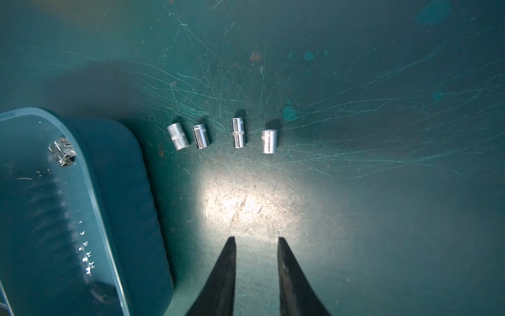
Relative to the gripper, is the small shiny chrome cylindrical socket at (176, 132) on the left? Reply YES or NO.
YES
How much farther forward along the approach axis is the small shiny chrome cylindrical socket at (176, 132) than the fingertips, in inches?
~3.9 inches
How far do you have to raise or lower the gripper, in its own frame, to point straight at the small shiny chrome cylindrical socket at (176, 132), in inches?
up: 1.1 inches
